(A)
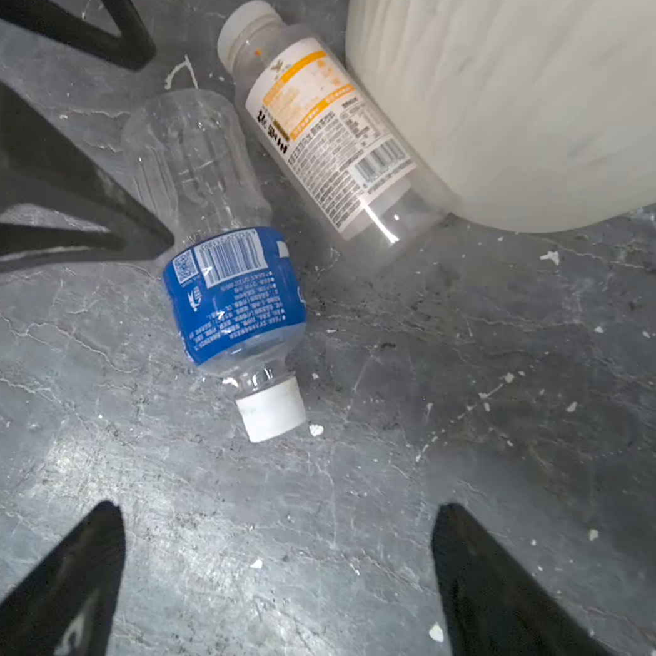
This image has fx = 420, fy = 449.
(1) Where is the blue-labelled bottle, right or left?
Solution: Left.
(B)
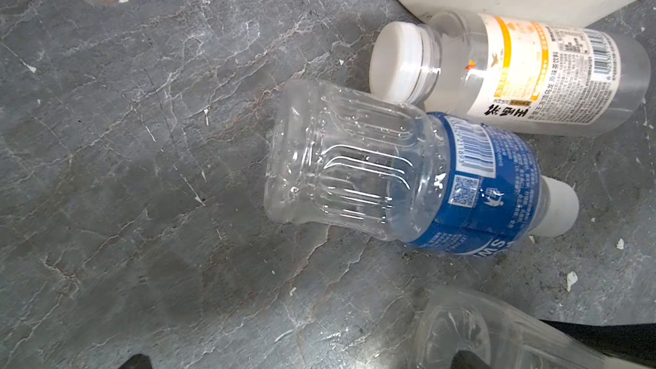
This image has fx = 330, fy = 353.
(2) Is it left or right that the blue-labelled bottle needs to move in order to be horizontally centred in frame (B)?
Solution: Left.
